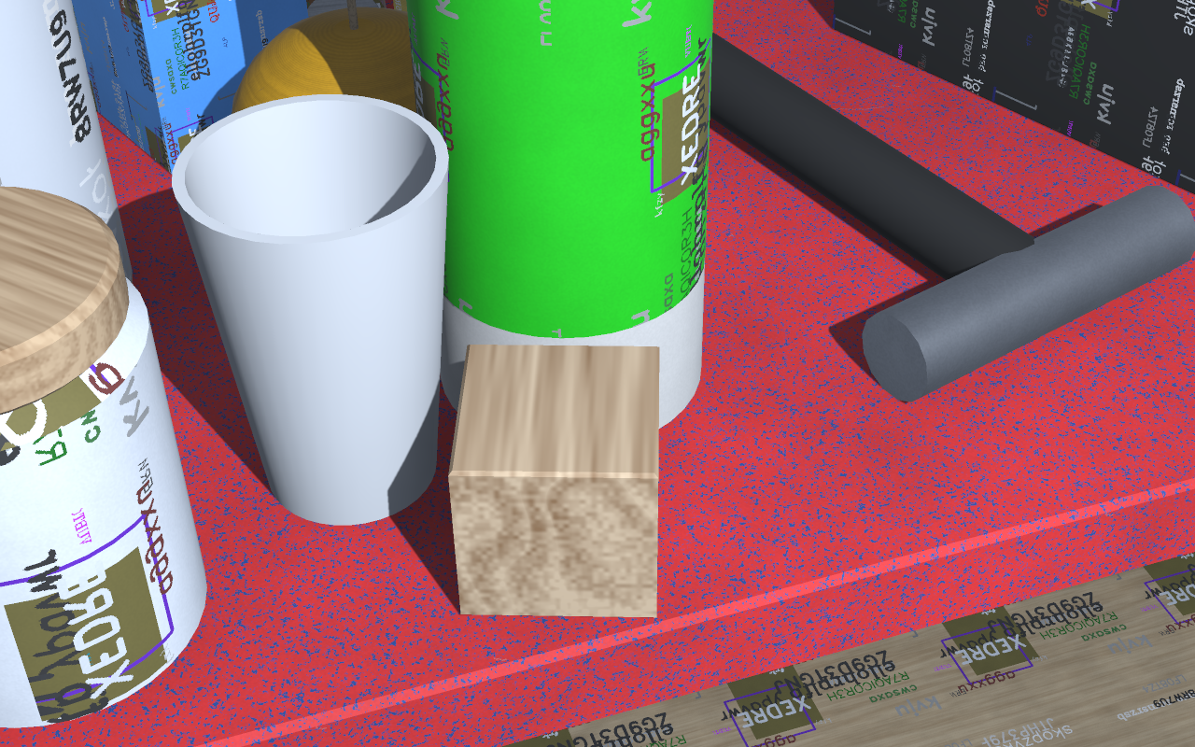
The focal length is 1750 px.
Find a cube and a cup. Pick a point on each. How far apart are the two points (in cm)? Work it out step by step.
Cube: at (556, 481), depth ≈ 40.4 cm
Cup: at (328, 299), depth ≈ 40.4 cm
Offset across the image ≈ 6.7 cm
Depth offset = 40.4 - 40.4 = 0.0 cm
Total distance = √(offset across the image² + depth offset²) = √(6.7² + 0.0²) = 6.7 cm
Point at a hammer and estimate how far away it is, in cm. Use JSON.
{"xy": [948, 235], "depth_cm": 52.3}
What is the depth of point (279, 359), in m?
0.42
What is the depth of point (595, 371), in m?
0.43
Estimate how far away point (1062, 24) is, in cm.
58.3
